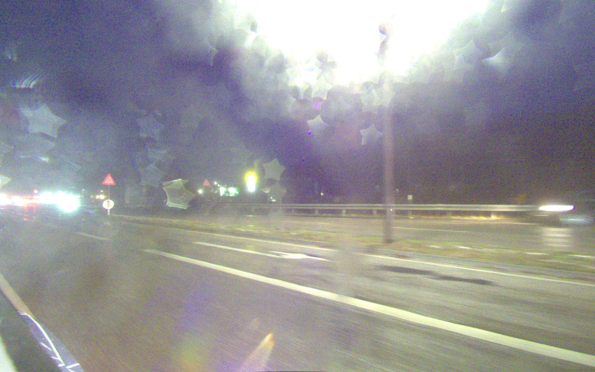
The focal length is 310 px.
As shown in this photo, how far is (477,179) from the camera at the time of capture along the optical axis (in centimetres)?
2069

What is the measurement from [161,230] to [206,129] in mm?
11459

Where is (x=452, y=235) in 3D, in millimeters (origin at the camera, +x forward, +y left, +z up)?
(9717, -5015, -1555)

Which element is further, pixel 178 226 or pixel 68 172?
pixel 68 172

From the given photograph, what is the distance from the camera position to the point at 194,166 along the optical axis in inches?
1088

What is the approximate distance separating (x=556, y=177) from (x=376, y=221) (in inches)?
659

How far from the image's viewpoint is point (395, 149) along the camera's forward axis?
26.1 ft

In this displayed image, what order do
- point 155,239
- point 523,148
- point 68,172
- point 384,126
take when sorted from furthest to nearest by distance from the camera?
1. point 68,172
2. point 523,148
3. point 155,239
4. point 384,126

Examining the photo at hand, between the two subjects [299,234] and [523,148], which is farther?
[523,148]

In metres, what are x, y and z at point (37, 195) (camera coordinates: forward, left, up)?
(65.89, 54.37, -2.12)

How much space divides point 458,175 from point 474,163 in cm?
4287

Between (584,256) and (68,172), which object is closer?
(584,256)

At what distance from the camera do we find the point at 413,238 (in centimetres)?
865

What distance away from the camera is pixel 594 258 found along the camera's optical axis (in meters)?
5.60

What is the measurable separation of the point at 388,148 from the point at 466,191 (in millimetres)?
16056

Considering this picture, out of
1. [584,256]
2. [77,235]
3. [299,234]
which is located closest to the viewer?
[584,256]

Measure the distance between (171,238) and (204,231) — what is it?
1.57 meters

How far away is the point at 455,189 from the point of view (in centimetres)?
1921

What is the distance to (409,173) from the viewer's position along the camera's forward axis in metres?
71.6

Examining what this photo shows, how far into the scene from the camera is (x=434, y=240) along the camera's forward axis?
28.6 ft

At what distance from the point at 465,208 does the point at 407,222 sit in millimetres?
3583

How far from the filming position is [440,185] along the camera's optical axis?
765 inches

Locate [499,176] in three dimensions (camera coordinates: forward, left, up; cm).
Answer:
(2018, -1345, 56)
